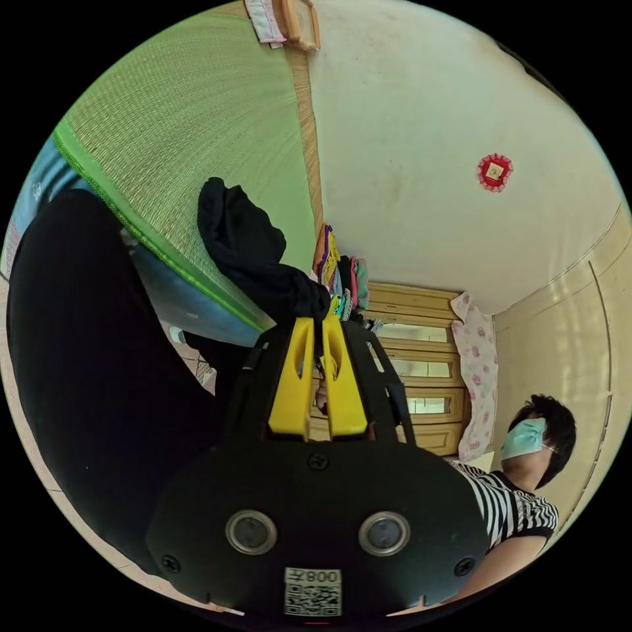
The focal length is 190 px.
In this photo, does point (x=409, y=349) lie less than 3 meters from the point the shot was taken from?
yes

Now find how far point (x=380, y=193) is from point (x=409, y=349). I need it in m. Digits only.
1.44

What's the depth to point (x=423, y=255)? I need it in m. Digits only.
1.46

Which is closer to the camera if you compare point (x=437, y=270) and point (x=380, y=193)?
point (x=380, y=193)

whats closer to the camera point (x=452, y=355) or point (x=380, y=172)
point (x=380, y=172)

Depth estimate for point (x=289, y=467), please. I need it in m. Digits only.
0.04

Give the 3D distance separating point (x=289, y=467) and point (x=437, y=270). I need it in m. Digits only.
2.05

